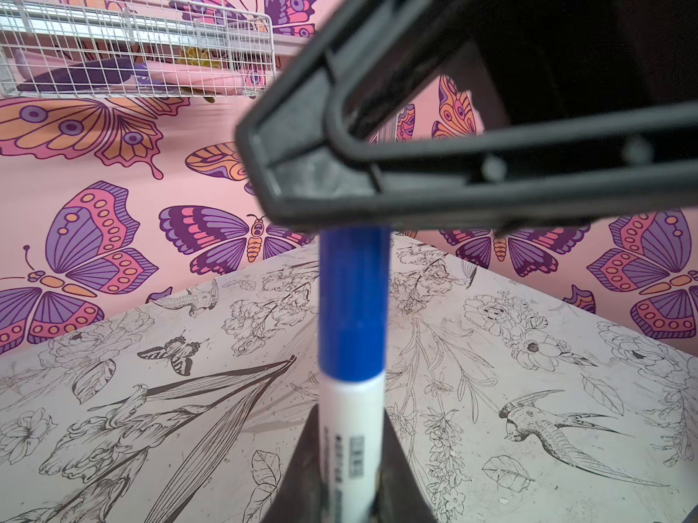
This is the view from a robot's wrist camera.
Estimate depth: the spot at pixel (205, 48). 44 centimeters
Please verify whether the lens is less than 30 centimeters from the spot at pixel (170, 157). no
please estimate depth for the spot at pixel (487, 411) 37 centimeters
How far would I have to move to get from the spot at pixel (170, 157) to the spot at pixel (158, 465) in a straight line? 42 centimeters
